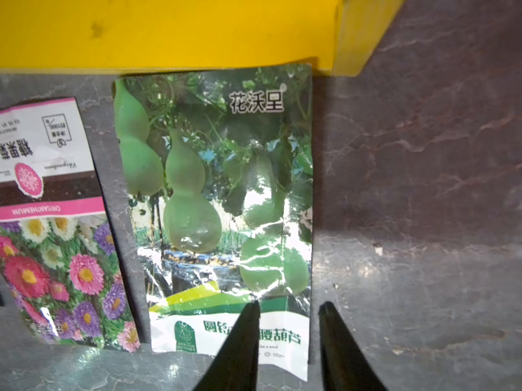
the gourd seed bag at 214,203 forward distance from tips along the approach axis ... 5.2 centimetres
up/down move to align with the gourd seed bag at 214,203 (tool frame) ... up 2.3 centimetres
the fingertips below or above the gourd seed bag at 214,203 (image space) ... below
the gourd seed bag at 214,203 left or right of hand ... left
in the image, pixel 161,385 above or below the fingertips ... below
